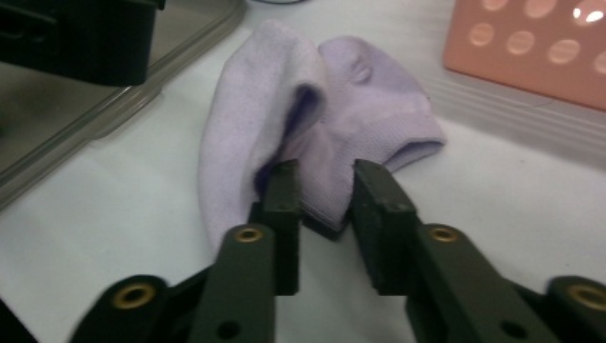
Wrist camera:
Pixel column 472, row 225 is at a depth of 10.5 centimetres.
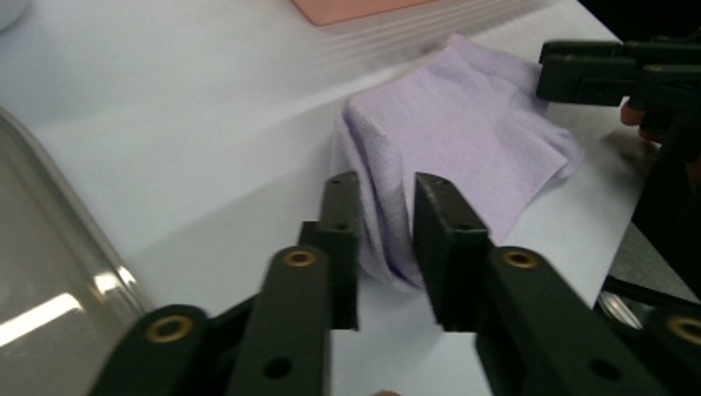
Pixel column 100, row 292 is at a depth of 8.9 centimetres.
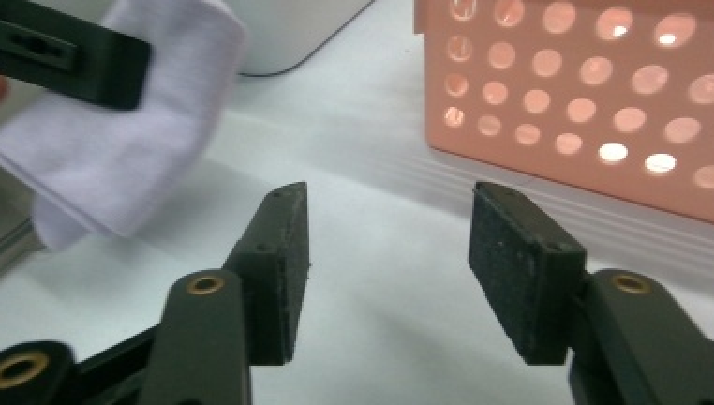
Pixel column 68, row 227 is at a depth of 14.5 centimetres.
